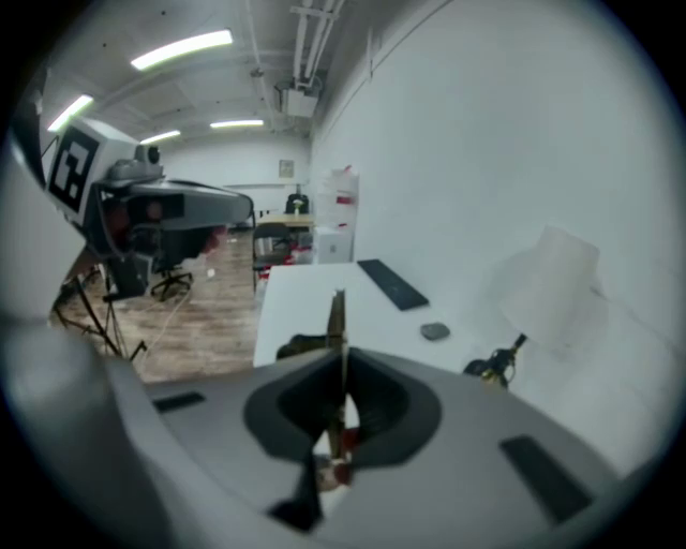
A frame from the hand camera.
Judging by eye, the spot at pixel (242, 349) is 117 centimeters from the camera.
Judging by eye, the spot at pixel (225, 341) is 120 centimeters from the camera.
Judging by eye, the spot at pixel (363, 210) is 112 centimeters from the camera.
Judging by eye, the spot at pixel (257, 206) is 483 centimeters from the camera.
Judging by eye, the spot at pixel (468, 205) is 40 centimeters from the camera.
